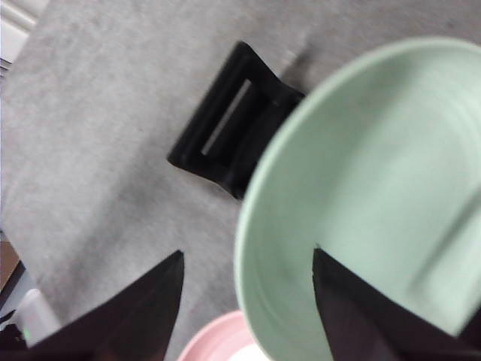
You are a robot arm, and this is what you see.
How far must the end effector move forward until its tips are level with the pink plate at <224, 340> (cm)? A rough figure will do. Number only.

13

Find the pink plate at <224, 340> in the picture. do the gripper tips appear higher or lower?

higher

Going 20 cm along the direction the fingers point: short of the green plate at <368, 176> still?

no

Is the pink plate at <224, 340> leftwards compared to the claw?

yes

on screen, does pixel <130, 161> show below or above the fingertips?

above

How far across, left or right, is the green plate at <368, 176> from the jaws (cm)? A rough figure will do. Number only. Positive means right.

+7

